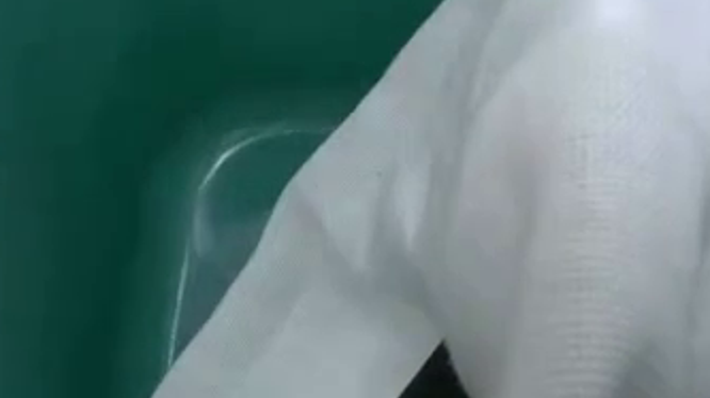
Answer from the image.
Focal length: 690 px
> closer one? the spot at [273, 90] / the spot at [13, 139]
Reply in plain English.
The spot at [13, 139] sits closer.
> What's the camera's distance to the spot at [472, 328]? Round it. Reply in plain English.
Depth: 3 inches.
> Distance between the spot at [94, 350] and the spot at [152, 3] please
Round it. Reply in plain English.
Around 3 inches, point to point.
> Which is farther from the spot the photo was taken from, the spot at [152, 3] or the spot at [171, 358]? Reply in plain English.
That would be the spot at [171, 358].
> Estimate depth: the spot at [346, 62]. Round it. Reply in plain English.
It's roughly 7 inches from the lens.
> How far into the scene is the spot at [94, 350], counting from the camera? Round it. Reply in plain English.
Looks like 6 inches.
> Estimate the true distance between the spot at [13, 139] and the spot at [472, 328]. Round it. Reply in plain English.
roughly 4 inches
